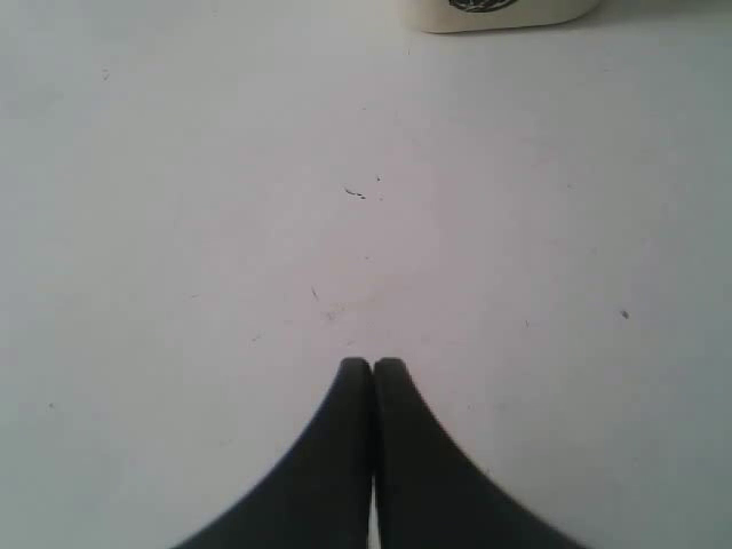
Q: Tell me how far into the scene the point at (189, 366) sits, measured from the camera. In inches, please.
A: 9.9
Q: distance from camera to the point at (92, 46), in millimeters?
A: 470
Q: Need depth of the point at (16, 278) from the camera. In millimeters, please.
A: 303
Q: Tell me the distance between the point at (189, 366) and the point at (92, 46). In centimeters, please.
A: 34.3
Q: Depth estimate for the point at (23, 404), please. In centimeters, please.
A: 25.1
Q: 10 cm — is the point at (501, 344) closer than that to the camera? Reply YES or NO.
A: NO
